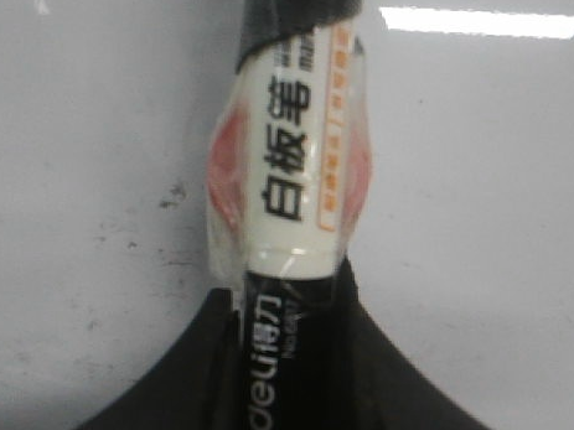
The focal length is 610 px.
Operator: The surface at (257, 99) and the surface at (391, 264): which one is nearer to the camera? Reply in plain English.
Robot: Of the two, the surface at (257, 99) and the surface at (391, 264), the one nearest the camera is the surface at (257, 99).
Operator: Guess how far the surface at (401, 172) is from the lens. Reply in plain English.
Robot: The surface at (401, 172) sits 14.5cm from the camera.
Operator: What depth does the camera see the surface at (57, 265) at? Reply in plain English.
Robot: The surface at (57, 265) has a depth from the camera of 15.4cm.
